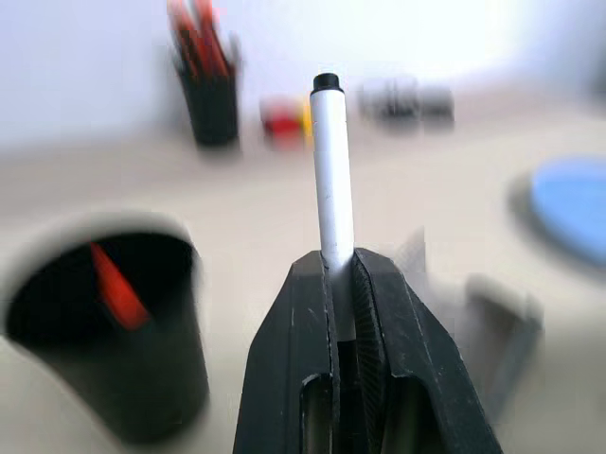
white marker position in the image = (x=329, y=171)
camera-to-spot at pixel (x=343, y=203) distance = 98 millimeters
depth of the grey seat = Not visible
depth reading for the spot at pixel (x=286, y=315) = 71 millimeters
